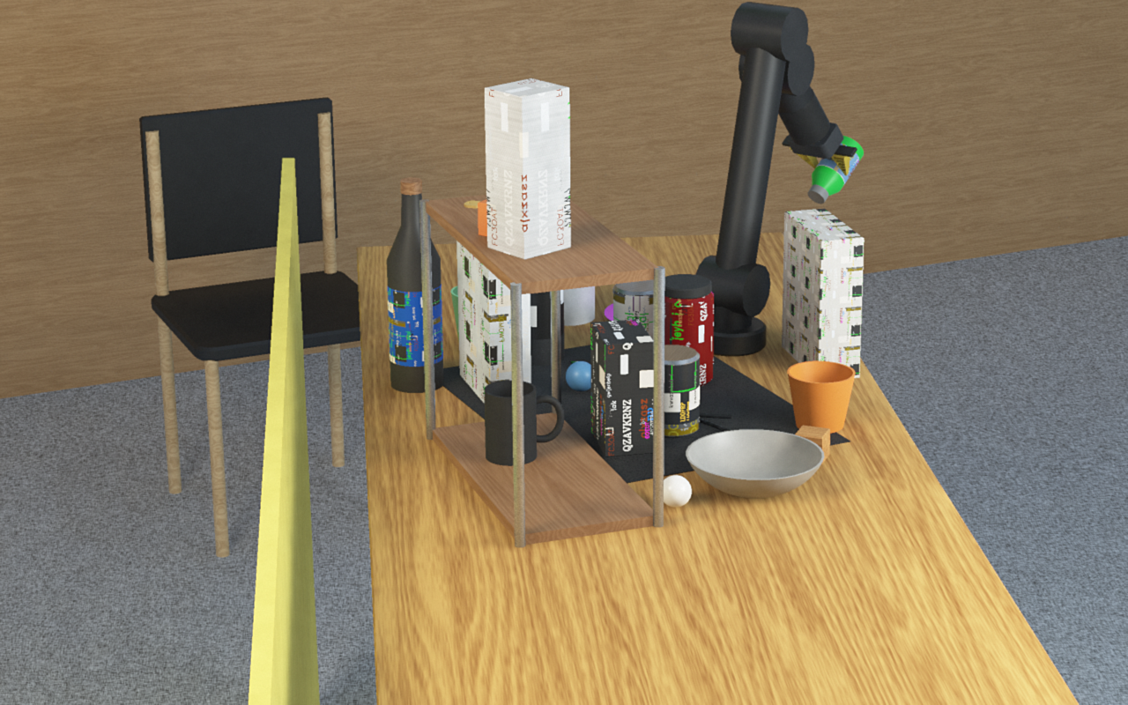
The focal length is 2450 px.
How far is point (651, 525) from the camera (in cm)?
301.0
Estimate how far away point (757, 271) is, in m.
3.59
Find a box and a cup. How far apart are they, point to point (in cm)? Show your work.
Box: at (621, 387), depth ≈ 320.2 cm
Cup: at (820, 393), depth ≈ 327.3 cm
Offset across the image ≈ 26.8 cm
Depth offset = 327.3 - 320.2 = 7.1 cm
Straight-line distance = √(offset across the image² + depth offset²) = √(26.8² + 7.1²) = 27.7 cm
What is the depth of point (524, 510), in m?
2.94
